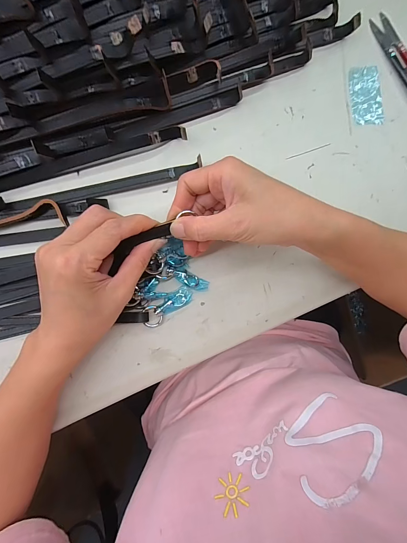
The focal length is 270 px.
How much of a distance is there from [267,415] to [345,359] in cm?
22.1

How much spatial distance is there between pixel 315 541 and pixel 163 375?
18.6 cm

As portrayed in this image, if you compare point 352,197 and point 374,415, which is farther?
point 352,197

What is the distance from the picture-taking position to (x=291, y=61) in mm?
308

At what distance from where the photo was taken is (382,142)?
31.4 cm

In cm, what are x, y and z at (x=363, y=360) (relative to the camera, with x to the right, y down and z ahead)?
(48.8, 27.5, 78.6)

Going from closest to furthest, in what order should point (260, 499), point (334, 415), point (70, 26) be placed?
point (260, 499) < point (334, 415) < point (70, 26)

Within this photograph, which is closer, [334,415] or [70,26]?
[334,415]

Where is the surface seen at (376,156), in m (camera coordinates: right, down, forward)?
(0.200, -0.131, 0.313)

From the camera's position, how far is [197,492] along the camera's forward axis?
8.68 inches

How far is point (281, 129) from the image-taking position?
30.9 cm

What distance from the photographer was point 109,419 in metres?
0.648

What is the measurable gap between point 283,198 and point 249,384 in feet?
0.733

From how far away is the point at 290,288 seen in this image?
30.3 cm

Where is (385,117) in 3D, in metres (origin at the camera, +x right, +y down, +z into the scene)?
(0.212, -0.177, 0.318)

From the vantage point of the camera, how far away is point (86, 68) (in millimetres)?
269

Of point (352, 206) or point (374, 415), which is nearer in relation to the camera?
point (374, 415)

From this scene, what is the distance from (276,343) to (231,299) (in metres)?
0.134

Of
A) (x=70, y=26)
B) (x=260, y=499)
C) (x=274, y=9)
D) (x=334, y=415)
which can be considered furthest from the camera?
(x=274, y=9)

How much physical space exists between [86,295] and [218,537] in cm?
20.6

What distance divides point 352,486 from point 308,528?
0.043 m

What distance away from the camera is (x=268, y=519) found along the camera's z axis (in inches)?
7.34

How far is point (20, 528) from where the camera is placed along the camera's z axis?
0.236m
